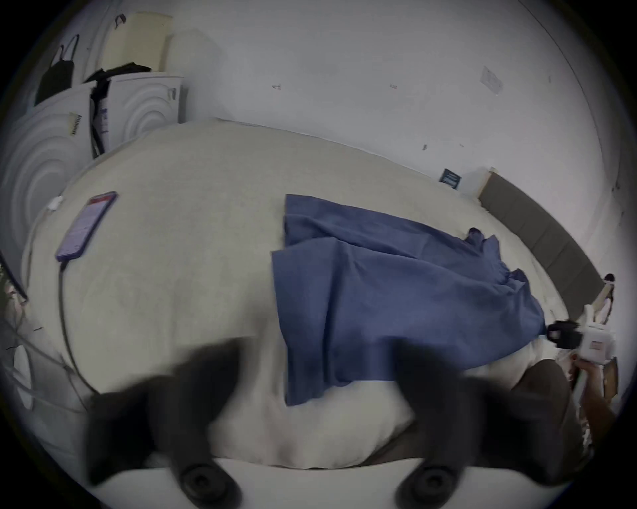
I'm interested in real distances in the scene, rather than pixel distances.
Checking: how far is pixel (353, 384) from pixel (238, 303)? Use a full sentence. From pixel (353, 384) to pixel (238, 303) it is 12.7 centimetres.
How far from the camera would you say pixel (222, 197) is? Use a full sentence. The scene depth at pixel (222, 197) is 26.3 centimetres.
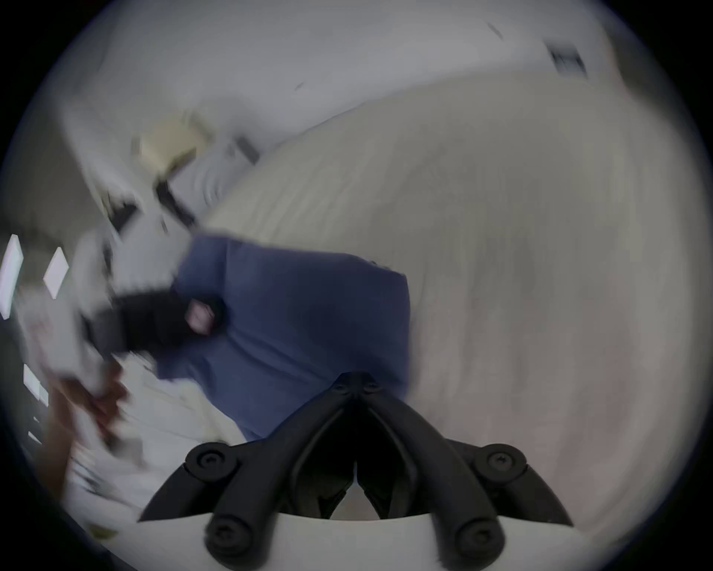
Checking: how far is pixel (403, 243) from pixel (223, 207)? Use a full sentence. From pixel (403, 243) to pixel (223, 207) it is 77.5 centimetres.
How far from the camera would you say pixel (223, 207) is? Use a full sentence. The scene depth at pixel (223, 207) is 65.7 centimetres.
